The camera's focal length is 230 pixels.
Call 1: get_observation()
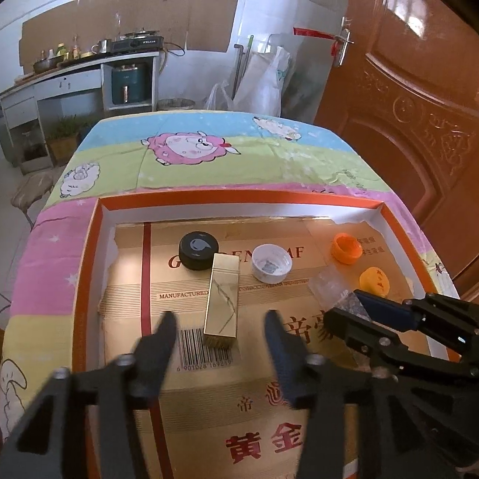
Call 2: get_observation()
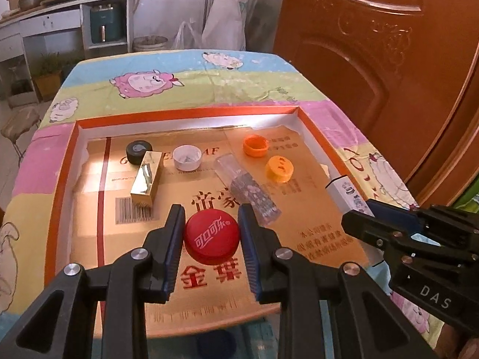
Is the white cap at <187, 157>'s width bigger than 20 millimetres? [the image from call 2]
yes
